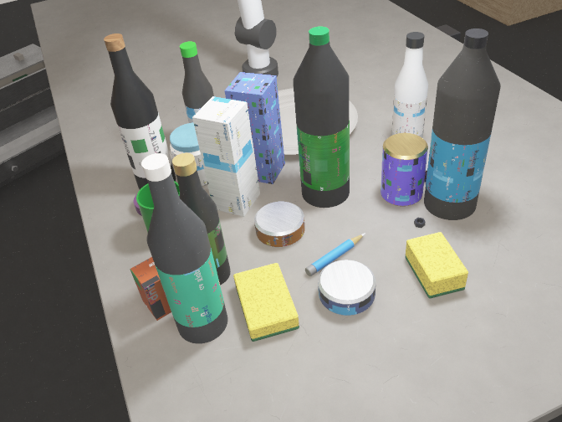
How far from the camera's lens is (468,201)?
0.910 metres

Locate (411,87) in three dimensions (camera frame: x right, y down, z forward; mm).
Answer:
(233, -220, 983)

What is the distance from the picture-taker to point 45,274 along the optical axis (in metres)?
2.195

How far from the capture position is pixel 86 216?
3.361 feet

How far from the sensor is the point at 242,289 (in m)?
0.822

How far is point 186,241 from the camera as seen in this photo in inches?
26.24

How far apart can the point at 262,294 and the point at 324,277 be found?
9.5 centimetres

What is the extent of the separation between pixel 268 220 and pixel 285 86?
506 mm

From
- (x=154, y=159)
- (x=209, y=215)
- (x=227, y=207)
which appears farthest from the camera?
(x=227, y=207)

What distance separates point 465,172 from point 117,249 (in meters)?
0.594

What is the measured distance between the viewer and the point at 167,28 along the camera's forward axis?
5.375 feet

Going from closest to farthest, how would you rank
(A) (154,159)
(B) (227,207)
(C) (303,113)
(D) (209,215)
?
(A) (154,159) < (D) (209,215) < (C) (303,113) < (B) (227,207)

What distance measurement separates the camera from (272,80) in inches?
37.35

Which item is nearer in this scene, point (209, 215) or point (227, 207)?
point (209, 215)

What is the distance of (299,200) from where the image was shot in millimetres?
1006

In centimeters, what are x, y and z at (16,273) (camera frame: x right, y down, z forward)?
(-107.7, 25.4, 221.2)

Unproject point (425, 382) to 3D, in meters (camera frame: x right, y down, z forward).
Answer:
(0.188, 0.223, 0.719)

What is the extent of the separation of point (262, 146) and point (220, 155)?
11.2 centimetres

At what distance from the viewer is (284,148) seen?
1.110 m

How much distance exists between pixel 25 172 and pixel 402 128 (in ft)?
7.354

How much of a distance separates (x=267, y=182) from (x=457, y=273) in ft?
1.322

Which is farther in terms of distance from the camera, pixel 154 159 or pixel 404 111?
pixel 404 111
